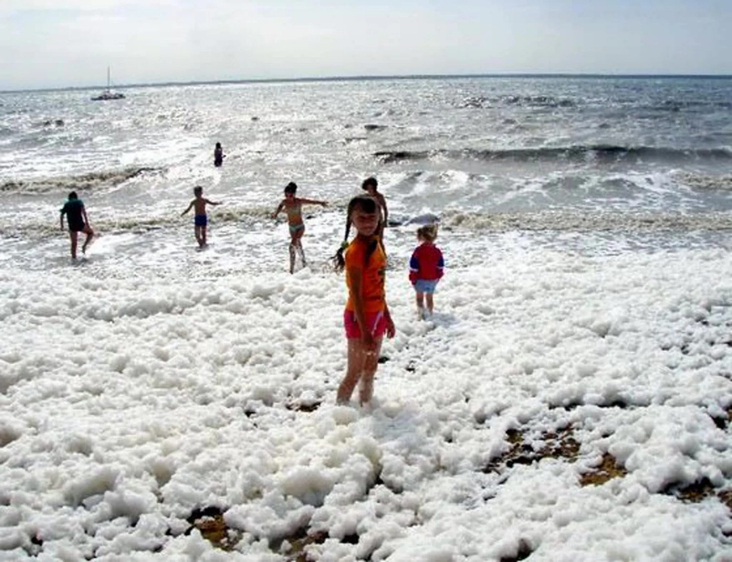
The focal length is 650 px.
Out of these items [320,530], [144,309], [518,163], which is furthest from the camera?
[518,163]

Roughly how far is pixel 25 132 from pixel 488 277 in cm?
6489

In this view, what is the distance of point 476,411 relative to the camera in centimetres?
591

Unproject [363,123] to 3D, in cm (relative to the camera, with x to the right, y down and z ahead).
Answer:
(-24, -1466, 6075)

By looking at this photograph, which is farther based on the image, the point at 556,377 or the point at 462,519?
the point at 556,377

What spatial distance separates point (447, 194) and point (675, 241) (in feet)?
34.0

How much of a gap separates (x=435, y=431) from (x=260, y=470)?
1529 mm

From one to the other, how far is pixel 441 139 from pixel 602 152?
1238 centimetres

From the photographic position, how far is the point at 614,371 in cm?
617

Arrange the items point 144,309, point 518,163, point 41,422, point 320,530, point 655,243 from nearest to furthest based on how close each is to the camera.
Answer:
point 320,530 < point 41,422 < point 144,309 < point 655,243 < point 518,163

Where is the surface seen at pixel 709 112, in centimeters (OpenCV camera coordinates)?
(3370, -1651, 6394)

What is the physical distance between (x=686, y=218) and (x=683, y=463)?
1743 cm

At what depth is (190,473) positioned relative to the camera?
5020 mm

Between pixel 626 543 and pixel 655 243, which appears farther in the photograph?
pixel 655 243

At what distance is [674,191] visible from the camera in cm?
2534

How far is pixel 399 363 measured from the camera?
23.9 feet

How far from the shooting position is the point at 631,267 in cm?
1070

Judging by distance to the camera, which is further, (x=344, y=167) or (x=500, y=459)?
(x=344, y=167)

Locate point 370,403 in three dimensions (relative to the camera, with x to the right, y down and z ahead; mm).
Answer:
(44, 1132, 6039)

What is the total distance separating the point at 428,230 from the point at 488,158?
2907 centimetres

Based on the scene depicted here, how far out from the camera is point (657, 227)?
18.8 meters

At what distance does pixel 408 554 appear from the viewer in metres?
4.02

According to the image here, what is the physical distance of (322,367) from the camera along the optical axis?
712cm
